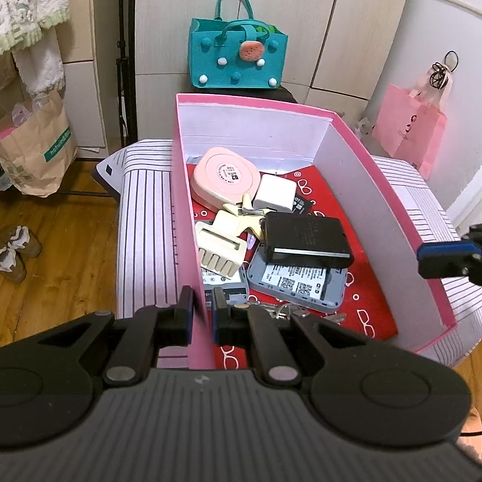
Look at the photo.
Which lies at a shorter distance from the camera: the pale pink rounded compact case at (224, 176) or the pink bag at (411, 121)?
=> The pale pink rounded compact case is nearer the lens.
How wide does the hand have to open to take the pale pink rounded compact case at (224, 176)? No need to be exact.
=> About 71mm, judging by the image.
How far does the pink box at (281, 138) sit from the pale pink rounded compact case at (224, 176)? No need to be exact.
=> Estimated: 102mm.
